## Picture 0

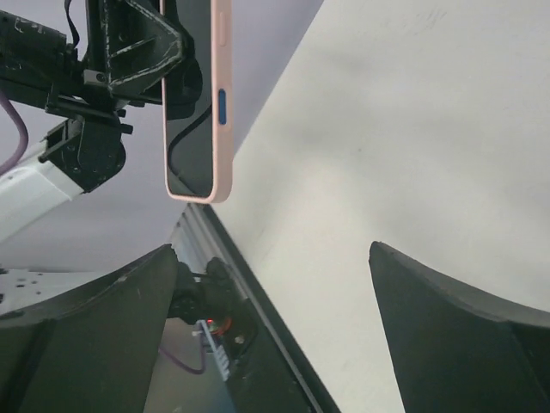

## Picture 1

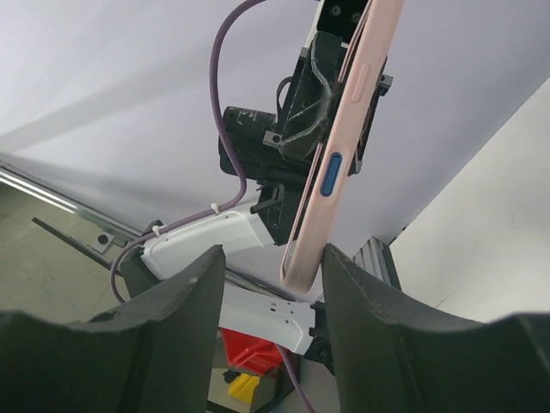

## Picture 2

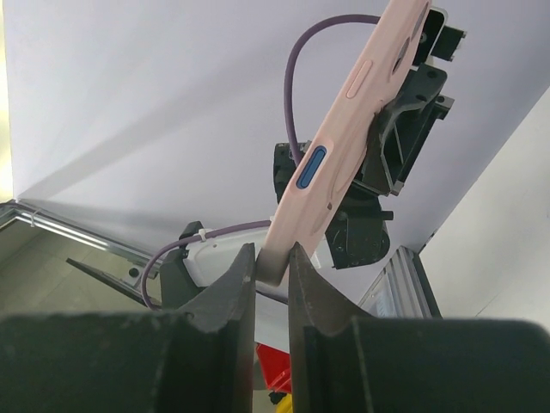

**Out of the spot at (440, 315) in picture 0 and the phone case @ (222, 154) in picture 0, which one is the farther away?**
the phone case @ (222, 154) in picture 0

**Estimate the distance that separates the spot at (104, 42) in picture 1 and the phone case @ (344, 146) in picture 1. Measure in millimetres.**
663 mm

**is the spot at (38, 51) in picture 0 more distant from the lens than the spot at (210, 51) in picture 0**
yes

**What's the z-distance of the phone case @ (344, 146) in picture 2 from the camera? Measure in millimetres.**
151 mm

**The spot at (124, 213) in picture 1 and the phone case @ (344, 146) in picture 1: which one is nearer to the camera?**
the phone case @ (344, 146) in picture 1

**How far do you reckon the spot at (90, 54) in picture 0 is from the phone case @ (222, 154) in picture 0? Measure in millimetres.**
162 mm

